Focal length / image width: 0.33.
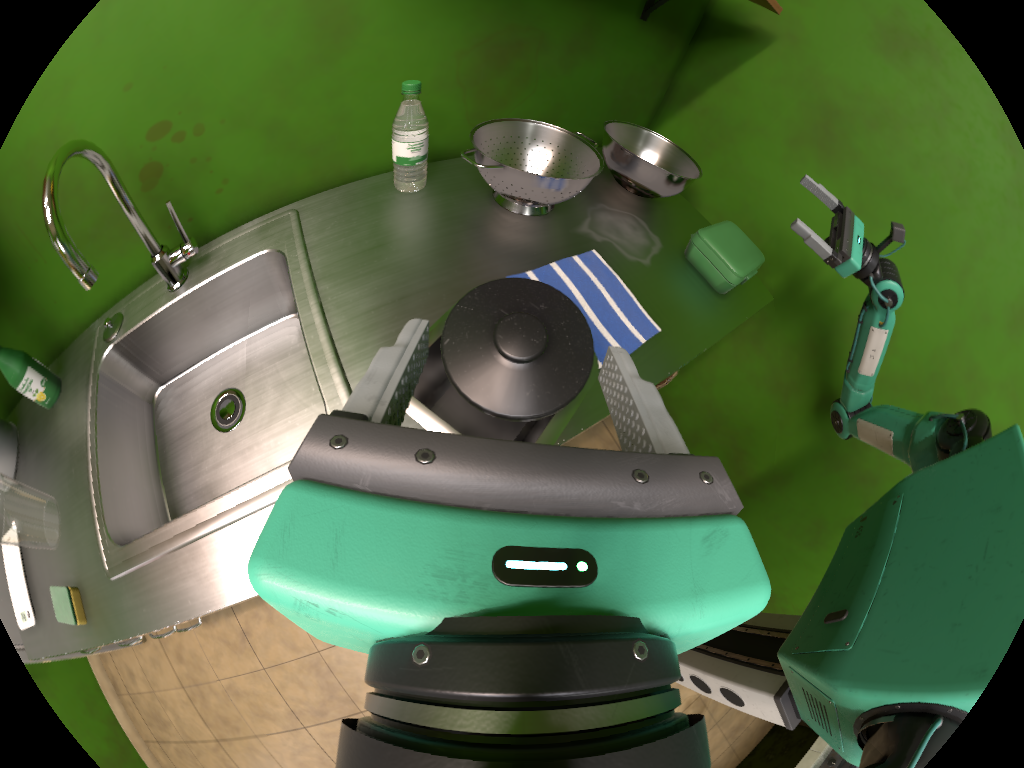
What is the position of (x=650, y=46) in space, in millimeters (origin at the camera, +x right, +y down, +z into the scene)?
(346, -843, 493)

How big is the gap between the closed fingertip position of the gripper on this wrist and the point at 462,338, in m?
0.156

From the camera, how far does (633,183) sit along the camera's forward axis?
63.0 cm

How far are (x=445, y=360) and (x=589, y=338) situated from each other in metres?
0.139

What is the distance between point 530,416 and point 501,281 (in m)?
0.139

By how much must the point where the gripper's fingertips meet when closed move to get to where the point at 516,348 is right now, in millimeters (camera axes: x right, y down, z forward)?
(1, -14, 133)

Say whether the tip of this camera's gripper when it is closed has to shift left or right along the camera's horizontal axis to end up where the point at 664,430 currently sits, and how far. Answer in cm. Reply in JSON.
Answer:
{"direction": "right", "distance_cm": 5.1}

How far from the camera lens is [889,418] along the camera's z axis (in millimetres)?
342

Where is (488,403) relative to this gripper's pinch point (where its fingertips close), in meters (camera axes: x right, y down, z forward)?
(-0.023, 0.034, 0.131)

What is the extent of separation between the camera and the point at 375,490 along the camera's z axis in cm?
6.3

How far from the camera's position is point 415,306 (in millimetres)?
447

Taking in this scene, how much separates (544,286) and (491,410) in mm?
139

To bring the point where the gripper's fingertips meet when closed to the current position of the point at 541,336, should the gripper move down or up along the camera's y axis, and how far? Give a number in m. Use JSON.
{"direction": "up", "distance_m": 0.026}

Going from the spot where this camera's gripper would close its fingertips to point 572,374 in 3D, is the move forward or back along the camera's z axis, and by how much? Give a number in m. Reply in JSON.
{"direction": "forward", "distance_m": 0.146}

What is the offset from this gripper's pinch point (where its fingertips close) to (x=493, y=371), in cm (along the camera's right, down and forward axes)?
(-1.9, 0.6, 13.9)

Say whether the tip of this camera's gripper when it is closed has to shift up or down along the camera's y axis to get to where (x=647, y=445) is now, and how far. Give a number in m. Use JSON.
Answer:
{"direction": "down", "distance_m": 0.038}

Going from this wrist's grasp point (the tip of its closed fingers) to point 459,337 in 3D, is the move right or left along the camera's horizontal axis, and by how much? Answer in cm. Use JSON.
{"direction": "left", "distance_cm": 5.2}

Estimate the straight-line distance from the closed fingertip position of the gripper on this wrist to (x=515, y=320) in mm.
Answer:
147

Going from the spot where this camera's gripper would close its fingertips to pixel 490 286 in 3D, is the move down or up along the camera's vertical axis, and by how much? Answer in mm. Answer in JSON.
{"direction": "up", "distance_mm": 81}

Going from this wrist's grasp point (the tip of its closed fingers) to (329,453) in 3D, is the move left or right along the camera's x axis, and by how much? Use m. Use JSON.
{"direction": "left", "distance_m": 0.043}
